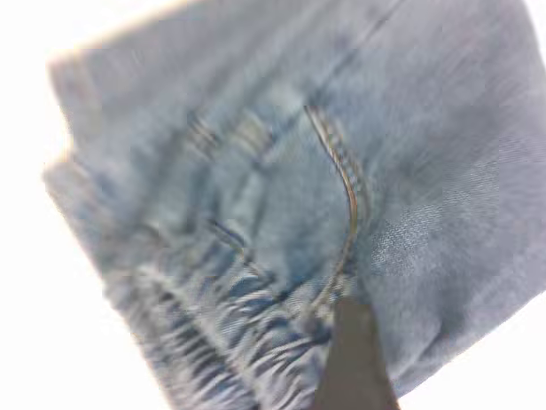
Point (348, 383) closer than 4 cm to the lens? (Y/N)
N
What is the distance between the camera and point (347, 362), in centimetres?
9.7 cm
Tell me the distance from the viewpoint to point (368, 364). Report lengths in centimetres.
9.6 cm
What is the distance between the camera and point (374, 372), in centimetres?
9.4 cm
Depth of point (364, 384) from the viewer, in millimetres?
89 mm
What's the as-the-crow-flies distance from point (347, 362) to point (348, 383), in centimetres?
0.7 cm
